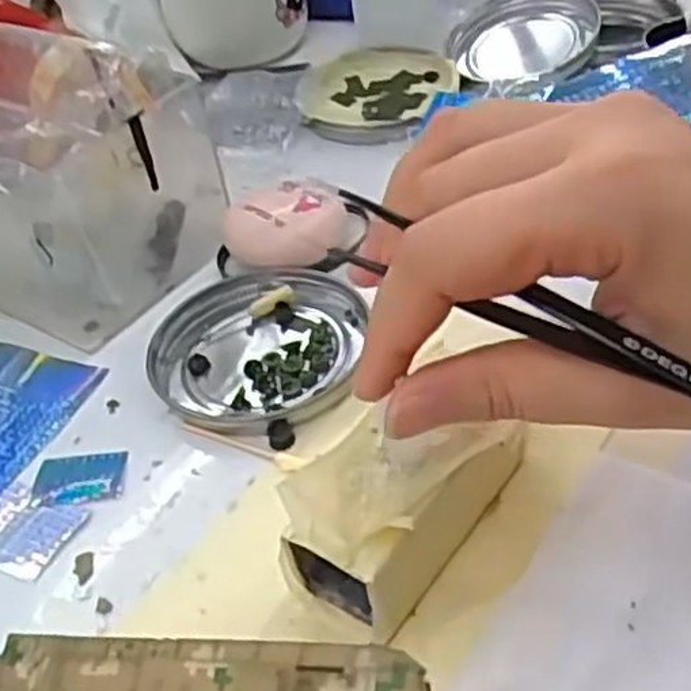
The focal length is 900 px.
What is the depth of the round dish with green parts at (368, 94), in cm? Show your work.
Edges: (298, 87), (457, 86)
True size ≈ 8.0 cm
Size in pixels = √((457 - 298)² + (87 - 86)²) = 159 px
Distance from the camera = focal length × true size / size in pixels = 900 × 8.0 / 159 = 45.3 cm
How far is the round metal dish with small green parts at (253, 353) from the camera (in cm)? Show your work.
Edges: (146, 353), (360, 353)
True size ≈ 7.9 cm
Size in pixels = 360 - 146 = 214 px
Distance from the camera = focal length × true size / size in pixels = 900 × 7.9 / 214 = 33.2 cm
